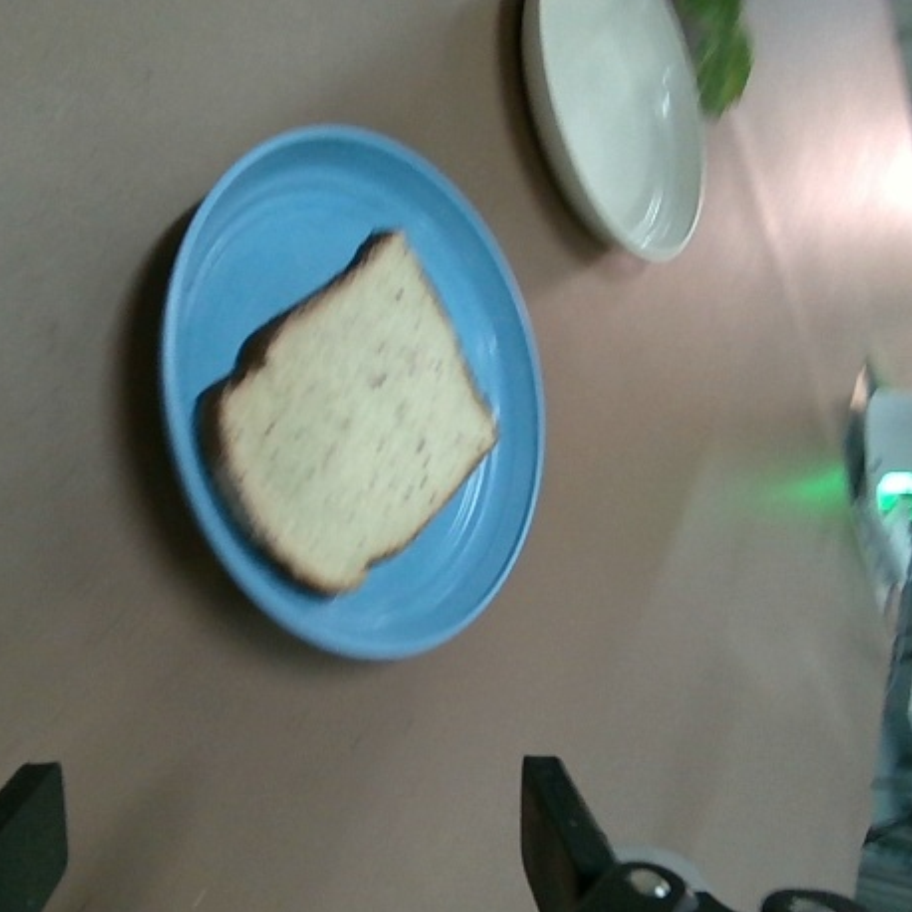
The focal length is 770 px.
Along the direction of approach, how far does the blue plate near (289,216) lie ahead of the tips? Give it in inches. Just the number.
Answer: 6
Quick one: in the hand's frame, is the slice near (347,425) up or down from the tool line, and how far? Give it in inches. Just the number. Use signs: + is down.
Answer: -3
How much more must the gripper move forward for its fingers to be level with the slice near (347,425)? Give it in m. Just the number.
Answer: 0.13
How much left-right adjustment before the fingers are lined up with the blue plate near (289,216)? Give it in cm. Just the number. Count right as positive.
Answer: -1
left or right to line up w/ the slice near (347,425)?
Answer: right
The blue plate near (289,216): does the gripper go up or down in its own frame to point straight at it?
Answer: up
